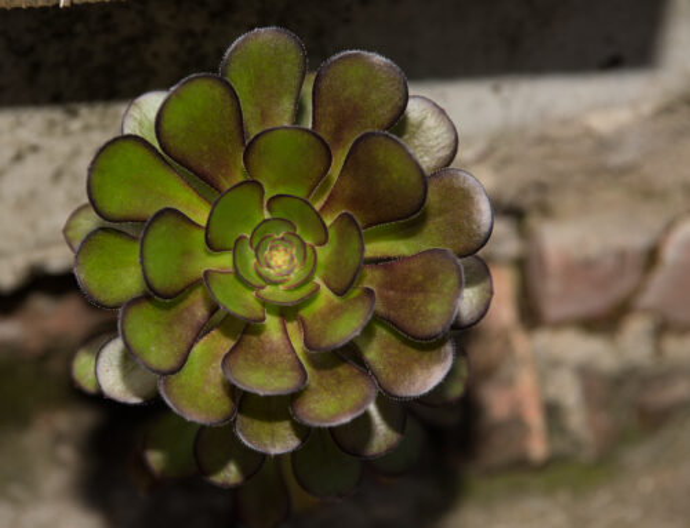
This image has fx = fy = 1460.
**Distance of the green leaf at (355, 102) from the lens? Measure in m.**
0.450 m.

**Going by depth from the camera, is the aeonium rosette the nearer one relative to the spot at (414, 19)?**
Yes.

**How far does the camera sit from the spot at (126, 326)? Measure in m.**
0.432 m.

